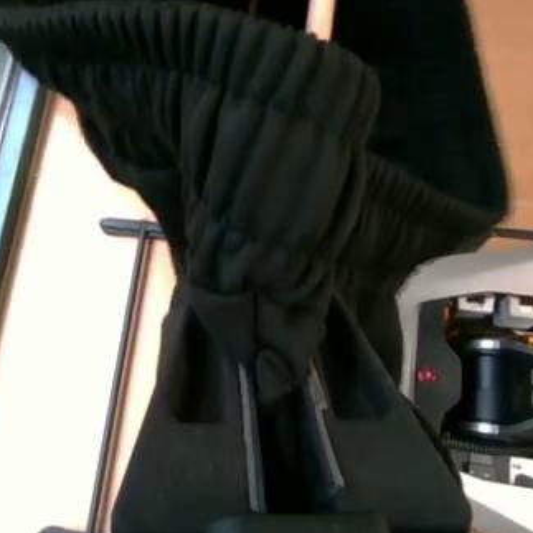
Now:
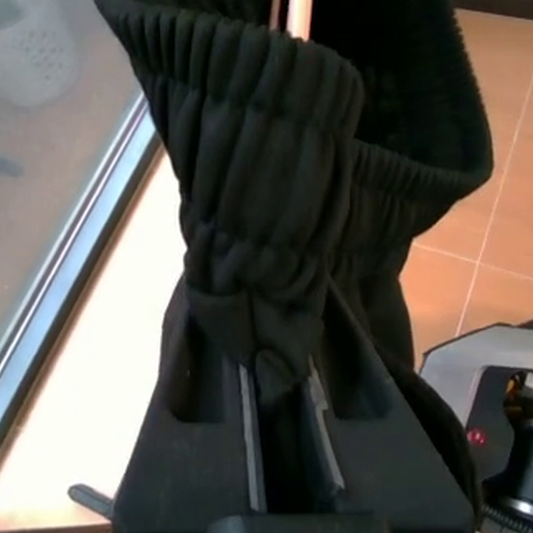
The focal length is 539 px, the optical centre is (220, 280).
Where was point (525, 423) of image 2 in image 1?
[467, 346]
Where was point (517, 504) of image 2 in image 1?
[476, 426]
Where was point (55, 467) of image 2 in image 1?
[18, 513]
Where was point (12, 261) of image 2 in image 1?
out of view
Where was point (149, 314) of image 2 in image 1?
[79, 320]
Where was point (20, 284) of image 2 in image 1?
out of view
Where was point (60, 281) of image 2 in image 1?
out of view
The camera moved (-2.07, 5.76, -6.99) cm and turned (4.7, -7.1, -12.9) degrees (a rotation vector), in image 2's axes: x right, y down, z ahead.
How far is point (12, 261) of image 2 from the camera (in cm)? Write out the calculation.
Same point in image 1: out of view, so can't triangulate
Estimated depth ≈ 140.8 cm
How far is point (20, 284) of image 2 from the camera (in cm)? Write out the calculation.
Same point in image 1: out of view, so can't triangulate
Estimated depth ≈ 144.1 cm
